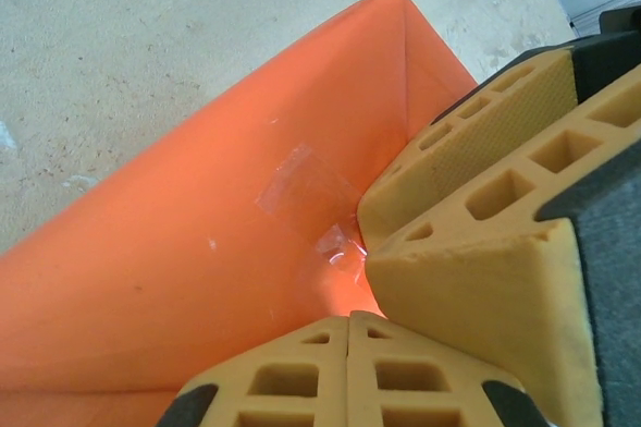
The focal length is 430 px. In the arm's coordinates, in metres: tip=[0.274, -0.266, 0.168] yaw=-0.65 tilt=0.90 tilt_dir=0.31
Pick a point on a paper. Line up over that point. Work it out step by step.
Paper: pixel (196, 245)
Spot straight below the gripper: (347, 331)
Offset right in the image ≈ -0.035 m
Offset up in the image ≈ 0.018 m
Image right, in the arm's axes = (cos(yaw), sin(yaw)) = (cos(-0.65), sin(-0.65)) = (0.796, -0.605)
Image up, in the arm's axes = (-sin(yaw), cos(yaw)) = (0.605, 0.796)
Move = offset right · image right + offset up · image up = -0.035 · (0.796, -0.605) + 0.018 · (0.605, 0.796) = (-0.017, 0.036) m
New position = tip + move = (0.274, -0.266) + (-0.017, 0.036) = (0.257, -0.230) m
Distance to move = √((-0.017)² + 0.036²) = 0.040 m
Already lined up (within 0.02 m)? 0.040 ≥ 0.02, so no
